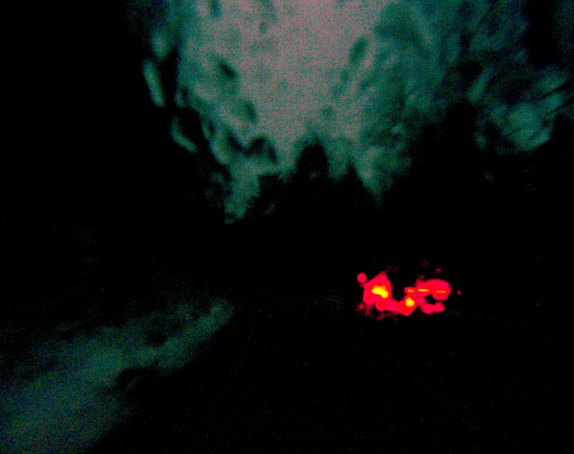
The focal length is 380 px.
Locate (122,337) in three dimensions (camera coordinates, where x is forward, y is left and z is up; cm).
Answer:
(783, 342, -231)

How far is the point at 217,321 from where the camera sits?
15759 millimetres

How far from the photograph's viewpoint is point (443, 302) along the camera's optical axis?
25.4ft

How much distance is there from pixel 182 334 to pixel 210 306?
33.3 ft

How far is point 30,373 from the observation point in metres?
5.06

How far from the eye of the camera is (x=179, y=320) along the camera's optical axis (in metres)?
12.7

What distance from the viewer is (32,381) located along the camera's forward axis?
194 inches

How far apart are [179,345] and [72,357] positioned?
3.80 metres

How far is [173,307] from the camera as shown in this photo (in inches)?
551

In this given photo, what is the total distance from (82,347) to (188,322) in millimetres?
6927

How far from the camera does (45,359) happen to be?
5.52 m

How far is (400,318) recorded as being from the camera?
7754 millimetres

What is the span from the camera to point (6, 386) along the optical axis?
4.54 m

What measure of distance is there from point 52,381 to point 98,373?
832 millimetres

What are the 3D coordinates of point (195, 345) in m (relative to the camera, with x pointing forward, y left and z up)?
(9.64, 2.38, -3.08)

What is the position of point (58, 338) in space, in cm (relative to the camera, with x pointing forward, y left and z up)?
(636, 383, -188)

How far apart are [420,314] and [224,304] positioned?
70.9 ft
